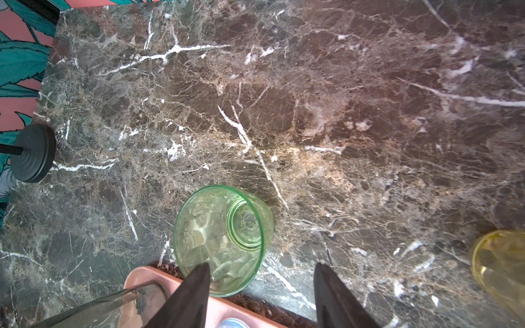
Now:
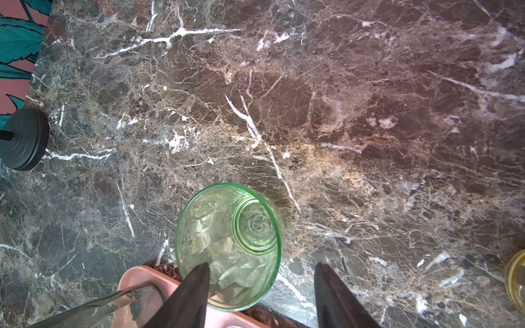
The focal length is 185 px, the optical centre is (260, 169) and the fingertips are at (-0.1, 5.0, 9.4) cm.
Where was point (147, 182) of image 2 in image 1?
[148, 189]
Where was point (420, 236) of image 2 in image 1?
[395, 226]
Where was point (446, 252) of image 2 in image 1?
[418, 240]
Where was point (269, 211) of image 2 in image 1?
[257, 209]
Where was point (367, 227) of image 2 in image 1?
[348, 220]
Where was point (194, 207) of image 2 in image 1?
[189, 208]
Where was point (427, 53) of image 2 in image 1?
[396, 62]
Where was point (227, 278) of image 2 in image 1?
[221, 271]
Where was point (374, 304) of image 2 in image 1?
[357, 290]
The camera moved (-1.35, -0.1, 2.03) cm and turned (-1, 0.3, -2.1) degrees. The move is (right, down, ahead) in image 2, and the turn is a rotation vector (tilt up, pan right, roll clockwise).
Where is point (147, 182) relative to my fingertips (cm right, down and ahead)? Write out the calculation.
Match in image 1: (148, 189)
Lens distortion: small
With the camera's turn undone = (148, 189) rotated by (1, -0.3, 2.1) degrees = (146, 182)
Parallax in x = 146 - 147 = -1 px, too small to triangulate
Estimated depth ≈ 27.2 cm
Right of the camera = (x - centre x) * depth / focal length = (147 - 260) * 27.2 / 185 = -16.6 cm
Down from the camera = (y - centre y) * depth / focal length = (182 - 169) * 27.2 / 185 = 1.9 cm
Offset = (right, down, depth) - fingertips = (-16.6, 1.9, 27.2) - (-0.1, 5.0, 9.4) = (-16.5, -3.1, 17.8) cm
Between the fingers? no
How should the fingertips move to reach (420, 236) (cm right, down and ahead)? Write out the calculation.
Match in image 1: (395, 226)
Lens distortion: small
With the camera's turn undone = (395, 226) rotated by (1, -0.3, 2.1) degrees = (391, 227)
Parallax in x = 391 - 420 = -29 px
Pixels from centre = 391 - 260 = 131 px
Depth = (focal length * move right - pixels from centre * move ahead) / parallax = (185 * (-1.35) - 131 * 2.03) / (-29) = (-249.75 - 265.93) / (-29) = -515.68 / (-29) = 17.8 cm
Right of the camera ≈ 15.6 cm
Down from the camera ≈ 6.0 cm
Offset = (right, down, depth) - fingertips = (15.6, 6.0, 17.8) - (-0.1, 5.0, 9.4) = (15.7, 1.0, 8.4) cm
Between the fingers? no
